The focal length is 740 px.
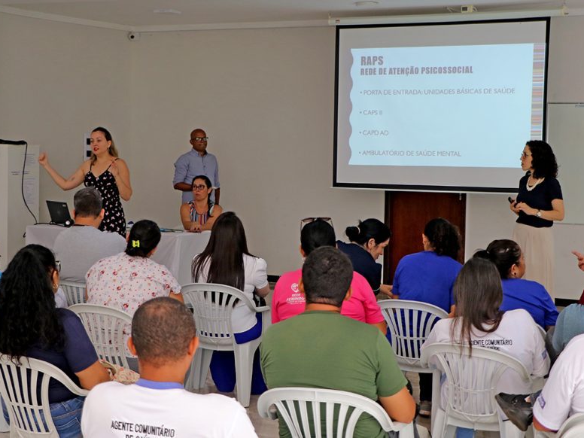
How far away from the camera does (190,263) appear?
20.0 ft

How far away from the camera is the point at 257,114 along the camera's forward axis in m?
8.54

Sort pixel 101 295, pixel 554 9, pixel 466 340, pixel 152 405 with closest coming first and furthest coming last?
pixel 152 405 < pixel 466 340 < pixel 101 295 < pixel 554 9

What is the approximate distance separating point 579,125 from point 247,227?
12.4 ft

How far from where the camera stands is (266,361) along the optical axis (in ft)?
7.92

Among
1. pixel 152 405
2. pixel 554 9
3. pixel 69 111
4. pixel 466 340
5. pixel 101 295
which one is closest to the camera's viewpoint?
pixel 152 405

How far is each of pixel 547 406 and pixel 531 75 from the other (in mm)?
5284

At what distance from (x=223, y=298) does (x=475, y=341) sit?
161 cm

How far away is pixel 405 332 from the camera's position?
156 inches

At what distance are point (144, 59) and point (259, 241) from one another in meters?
2.65

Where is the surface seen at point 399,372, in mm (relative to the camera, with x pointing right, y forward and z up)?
(344, 2347, -488)

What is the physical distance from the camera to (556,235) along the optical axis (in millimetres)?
7327

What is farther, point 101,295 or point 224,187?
point 224,187

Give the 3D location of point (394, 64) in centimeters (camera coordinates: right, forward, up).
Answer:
(104, 749, 157)

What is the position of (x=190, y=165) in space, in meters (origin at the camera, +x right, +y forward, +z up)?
(-1.11, 8.03, 0.58)

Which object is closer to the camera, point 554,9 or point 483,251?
point 483,251

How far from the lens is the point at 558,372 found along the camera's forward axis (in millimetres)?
2195

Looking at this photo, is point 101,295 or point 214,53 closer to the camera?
point 101,295

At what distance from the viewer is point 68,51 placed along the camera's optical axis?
8.26 m

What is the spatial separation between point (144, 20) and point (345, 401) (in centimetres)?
709

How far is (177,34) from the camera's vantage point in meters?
8.81

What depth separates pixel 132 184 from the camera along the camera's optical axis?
9179mm

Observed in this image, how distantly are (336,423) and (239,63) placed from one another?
6733 millimetres
